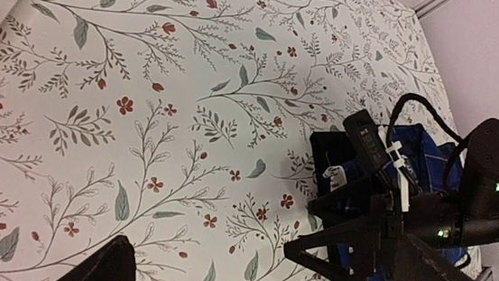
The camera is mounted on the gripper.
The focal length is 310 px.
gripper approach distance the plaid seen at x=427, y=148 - 0.279 meters
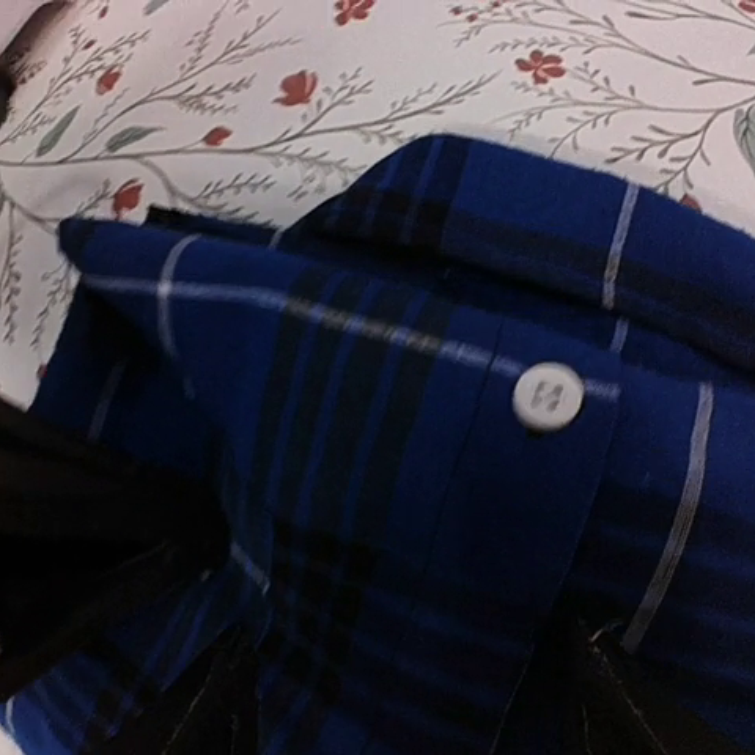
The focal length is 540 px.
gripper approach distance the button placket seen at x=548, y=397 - 0.020 meters
